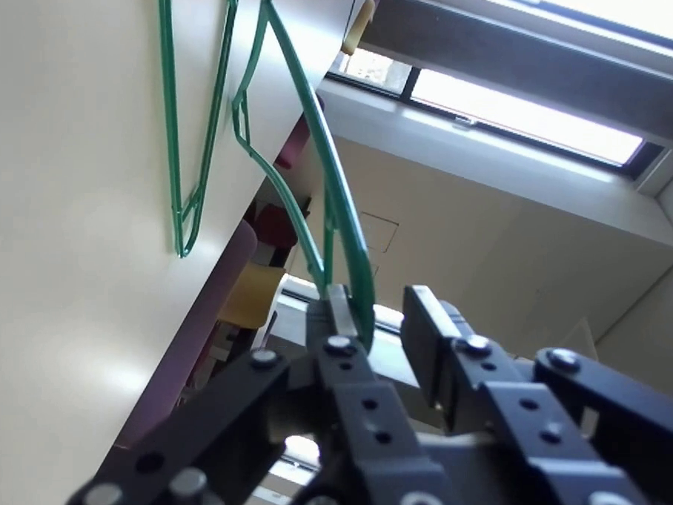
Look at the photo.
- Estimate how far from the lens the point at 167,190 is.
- about 0.39 m
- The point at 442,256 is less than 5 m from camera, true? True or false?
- true
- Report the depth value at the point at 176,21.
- about 0.30 m
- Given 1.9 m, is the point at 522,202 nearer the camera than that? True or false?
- false
